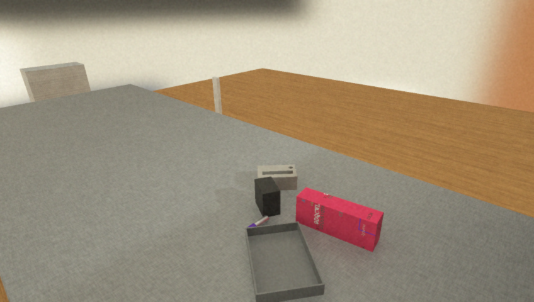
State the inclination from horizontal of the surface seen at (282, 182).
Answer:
90°
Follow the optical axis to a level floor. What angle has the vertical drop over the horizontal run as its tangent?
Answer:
25°
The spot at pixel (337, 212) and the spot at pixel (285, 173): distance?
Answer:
21.8 centimeters
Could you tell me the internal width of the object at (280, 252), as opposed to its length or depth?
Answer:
9.9 centimeters
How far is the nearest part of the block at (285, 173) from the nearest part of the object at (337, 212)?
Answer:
9.0 centimeters
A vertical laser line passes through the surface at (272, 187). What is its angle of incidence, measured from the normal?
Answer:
0°
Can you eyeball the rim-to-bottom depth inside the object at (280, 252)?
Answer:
1.9 centimeters
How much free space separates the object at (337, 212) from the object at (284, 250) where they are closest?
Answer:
1.9 centimeters
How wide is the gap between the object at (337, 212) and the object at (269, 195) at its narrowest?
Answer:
3.9 centimeters
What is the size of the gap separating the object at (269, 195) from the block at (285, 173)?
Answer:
3.5 centimeters
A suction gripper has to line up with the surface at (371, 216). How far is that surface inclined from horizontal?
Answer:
0°
